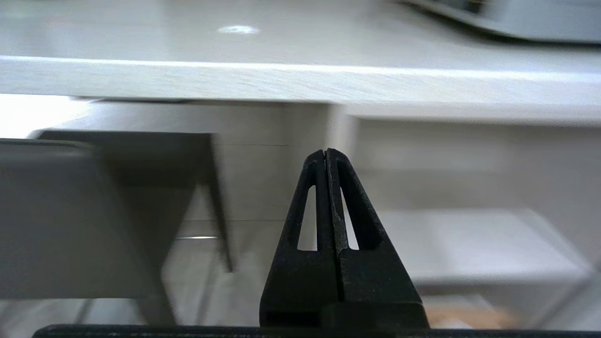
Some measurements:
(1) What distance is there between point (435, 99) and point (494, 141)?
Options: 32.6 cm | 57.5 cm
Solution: 57.5 cm
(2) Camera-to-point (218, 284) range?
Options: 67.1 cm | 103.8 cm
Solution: 103.8 cm
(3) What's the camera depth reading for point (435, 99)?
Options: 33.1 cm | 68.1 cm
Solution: 33.1 cm
